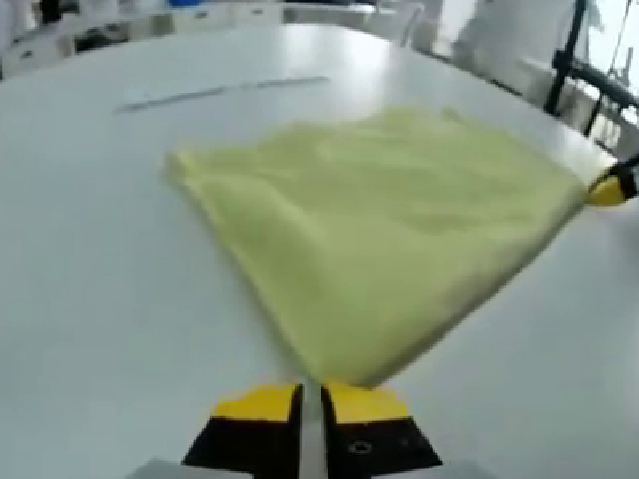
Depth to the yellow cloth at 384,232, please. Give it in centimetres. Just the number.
20.4
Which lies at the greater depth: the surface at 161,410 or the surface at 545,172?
surface at 545,172
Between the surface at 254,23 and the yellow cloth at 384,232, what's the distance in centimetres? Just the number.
241.3
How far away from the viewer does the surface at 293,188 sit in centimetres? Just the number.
23.1
